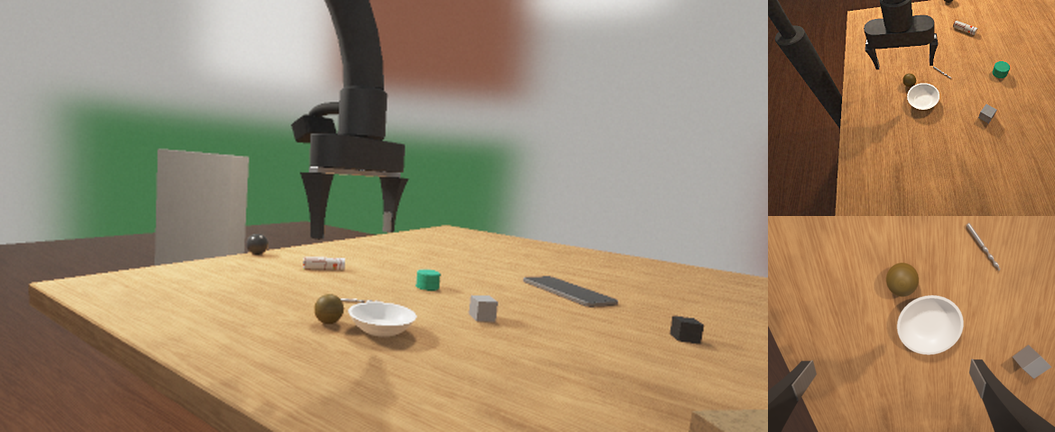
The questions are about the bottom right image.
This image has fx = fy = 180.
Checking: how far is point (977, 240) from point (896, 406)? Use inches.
It comes to 10.4 in.
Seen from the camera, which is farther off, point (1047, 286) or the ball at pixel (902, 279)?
Point (1047, 286) is the more distant one.
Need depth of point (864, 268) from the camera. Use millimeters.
About 201 mm from the camera.
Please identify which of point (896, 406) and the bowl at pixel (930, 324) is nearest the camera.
The bowl at pixel (930, 324) is in front.
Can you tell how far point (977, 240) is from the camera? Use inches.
Approximately 7.3 in.
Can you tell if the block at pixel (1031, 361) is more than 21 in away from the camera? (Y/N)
N
